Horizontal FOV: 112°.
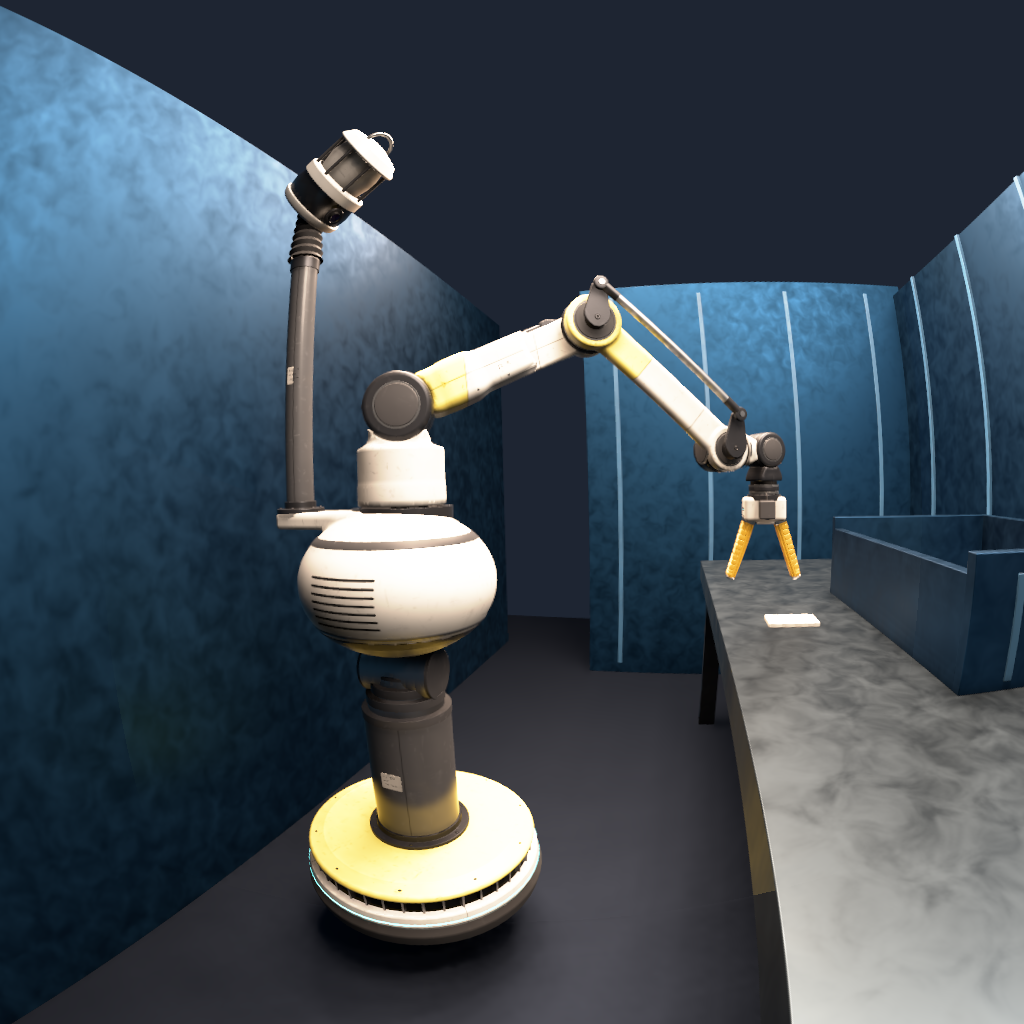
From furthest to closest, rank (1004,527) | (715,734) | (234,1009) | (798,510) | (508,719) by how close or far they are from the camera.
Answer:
(798,510)
(508,719)
(715,734)
(1004,527)
(234,1009)

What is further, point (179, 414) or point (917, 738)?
point (179, 414)

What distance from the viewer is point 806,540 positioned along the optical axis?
2.110 meters

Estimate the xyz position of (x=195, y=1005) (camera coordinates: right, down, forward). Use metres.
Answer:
(-0.582, 0.907, 0.517)

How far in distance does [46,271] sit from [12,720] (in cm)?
77.1

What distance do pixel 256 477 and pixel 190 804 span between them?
31.29 inches

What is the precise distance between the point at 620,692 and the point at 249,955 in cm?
178.7

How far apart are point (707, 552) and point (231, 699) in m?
1.981

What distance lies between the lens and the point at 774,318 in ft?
6.847

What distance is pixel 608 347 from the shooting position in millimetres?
883

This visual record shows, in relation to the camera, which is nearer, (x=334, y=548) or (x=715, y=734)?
(x=334, y=548)

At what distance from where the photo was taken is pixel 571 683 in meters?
2.302

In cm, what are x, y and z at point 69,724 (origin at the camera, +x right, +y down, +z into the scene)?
(-79.2, 38.0, 64.0)

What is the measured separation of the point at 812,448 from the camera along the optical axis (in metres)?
2.078

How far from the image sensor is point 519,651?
2.806 m

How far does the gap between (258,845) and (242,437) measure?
104.2cm

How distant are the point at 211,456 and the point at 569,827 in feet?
4.236

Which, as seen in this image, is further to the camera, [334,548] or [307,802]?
[307,802]

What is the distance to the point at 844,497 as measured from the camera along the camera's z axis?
2.041 m

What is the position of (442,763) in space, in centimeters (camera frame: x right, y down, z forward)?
(-12.2, 44.1, 83.7)

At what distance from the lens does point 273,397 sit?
4.005 ft

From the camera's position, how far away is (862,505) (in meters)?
2.014

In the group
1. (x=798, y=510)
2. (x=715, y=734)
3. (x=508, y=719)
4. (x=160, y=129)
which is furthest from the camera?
(x=798, y=510)
